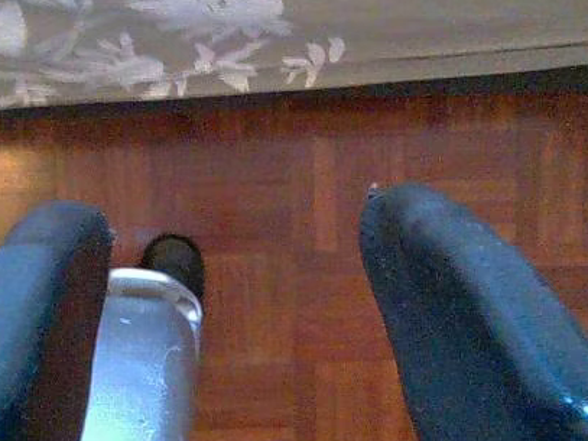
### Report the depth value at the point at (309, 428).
68.1 cm

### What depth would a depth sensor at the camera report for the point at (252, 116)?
63.1 cm

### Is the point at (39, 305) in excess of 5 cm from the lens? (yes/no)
yes

